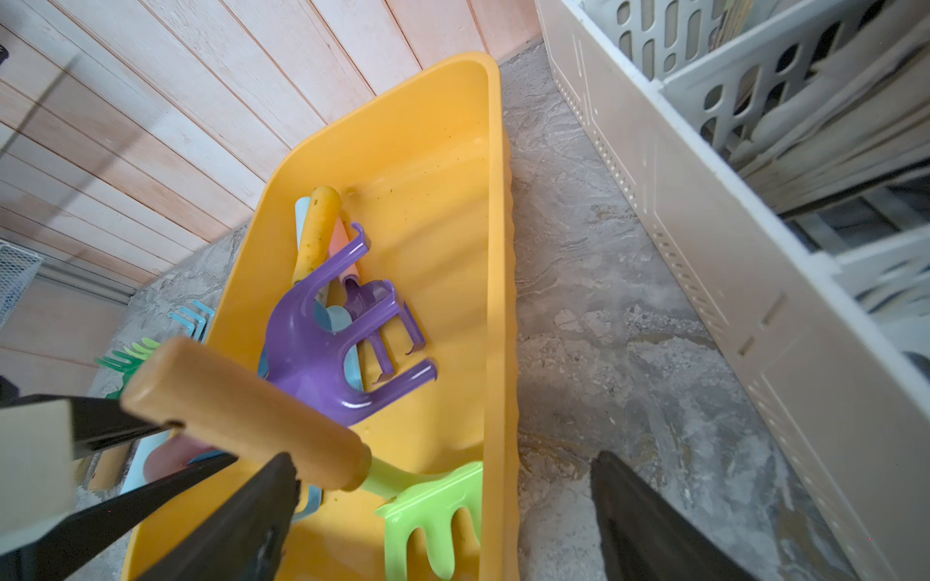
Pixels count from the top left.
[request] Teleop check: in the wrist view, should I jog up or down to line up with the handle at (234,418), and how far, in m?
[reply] 0.003 m up.
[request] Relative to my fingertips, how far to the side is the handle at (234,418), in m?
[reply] 0.071 m to the left.
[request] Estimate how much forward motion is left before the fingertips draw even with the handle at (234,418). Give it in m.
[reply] Approx. 0.015 m.
